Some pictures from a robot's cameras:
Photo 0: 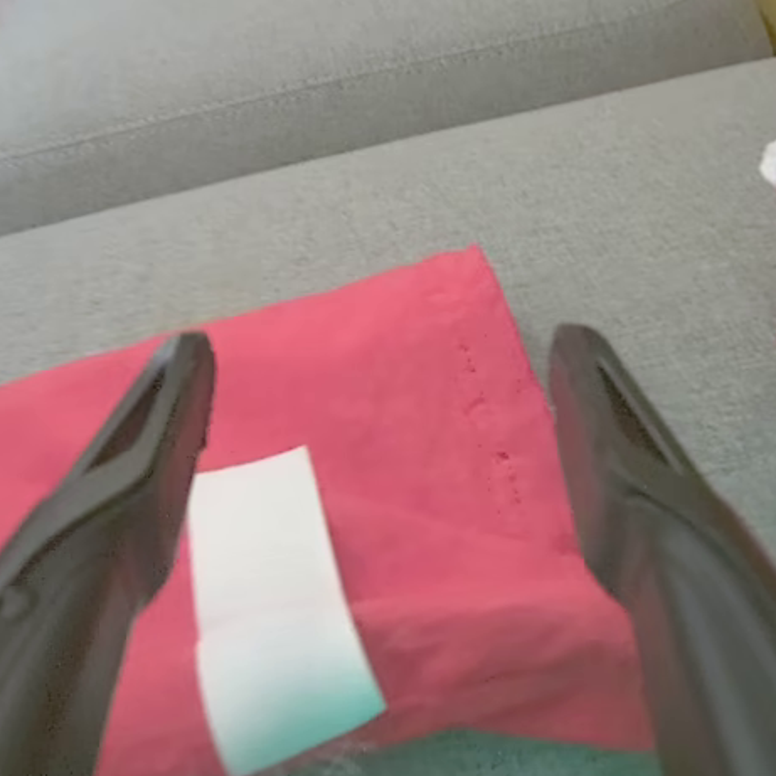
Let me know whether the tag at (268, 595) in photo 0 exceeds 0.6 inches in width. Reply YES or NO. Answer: YES
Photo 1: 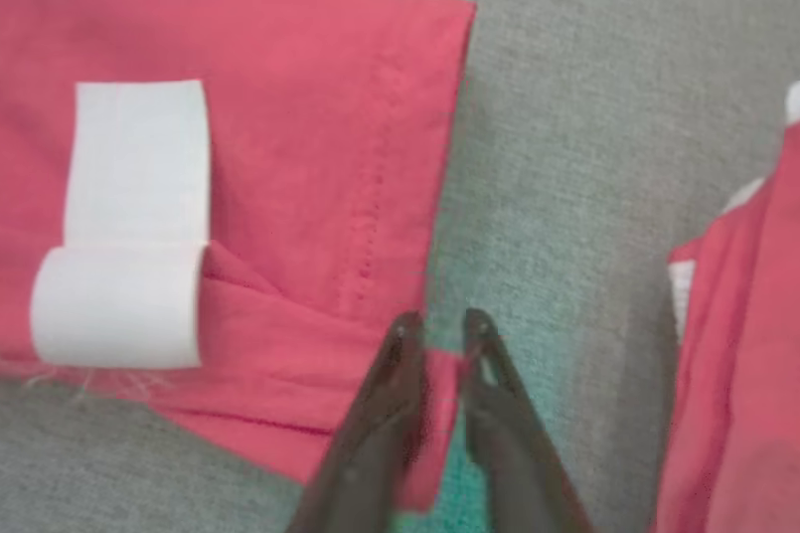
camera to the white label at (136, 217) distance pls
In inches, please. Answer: Roughly 4.1 inches
